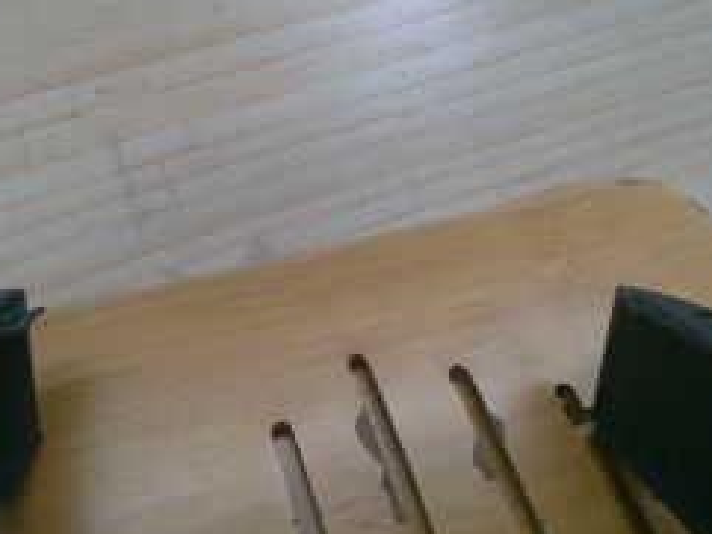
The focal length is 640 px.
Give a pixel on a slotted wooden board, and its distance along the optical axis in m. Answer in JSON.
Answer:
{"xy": [420, 314], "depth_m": 0.114}

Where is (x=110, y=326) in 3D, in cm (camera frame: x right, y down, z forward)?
(-4.2, 1.0, 10.5)

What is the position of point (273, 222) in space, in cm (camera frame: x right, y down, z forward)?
(-1.7, -0.9, 13.0)

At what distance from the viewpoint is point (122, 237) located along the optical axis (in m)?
0.123

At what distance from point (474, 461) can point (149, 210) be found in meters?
0.077

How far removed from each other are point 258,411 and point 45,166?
0.240 feet

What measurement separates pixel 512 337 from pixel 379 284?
2.4 centimetres

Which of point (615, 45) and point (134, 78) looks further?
point (615, 45)

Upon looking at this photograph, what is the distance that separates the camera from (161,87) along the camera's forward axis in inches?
5.69

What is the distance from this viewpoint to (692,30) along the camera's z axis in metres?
0.175

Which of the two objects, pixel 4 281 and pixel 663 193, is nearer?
pixel 4 281

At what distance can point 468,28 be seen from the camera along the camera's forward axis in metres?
0.167

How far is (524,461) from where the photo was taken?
0.338 feet

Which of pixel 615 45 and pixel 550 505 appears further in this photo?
pixel 615 45

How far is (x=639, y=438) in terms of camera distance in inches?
3.38

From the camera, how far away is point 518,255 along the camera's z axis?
123mm

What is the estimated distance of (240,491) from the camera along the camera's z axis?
3.70 inches

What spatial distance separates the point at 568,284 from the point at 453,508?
46mm
